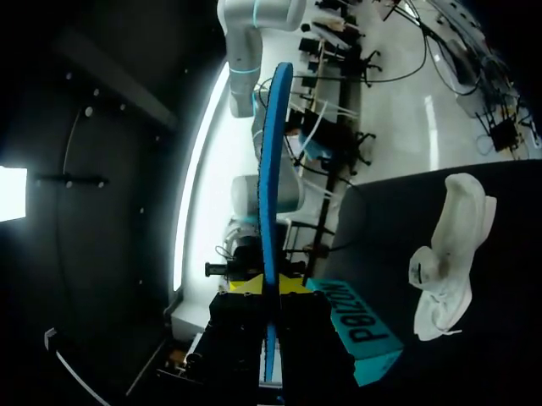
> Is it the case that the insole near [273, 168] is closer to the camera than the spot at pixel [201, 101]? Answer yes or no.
Yes
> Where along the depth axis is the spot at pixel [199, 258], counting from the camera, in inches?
126.4 inches or so.
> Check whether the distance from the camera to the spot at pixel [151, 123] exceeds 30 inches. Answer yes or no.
Yes
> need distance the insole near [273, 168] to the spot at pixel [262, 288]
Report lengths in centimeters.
Roughly 6.5 centimeters in a straight line.
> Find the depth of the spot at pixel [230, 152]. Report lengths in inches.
Depth: 121.4 inches.
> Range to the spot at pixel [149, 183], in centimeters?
Close to 267.0 centimeters.
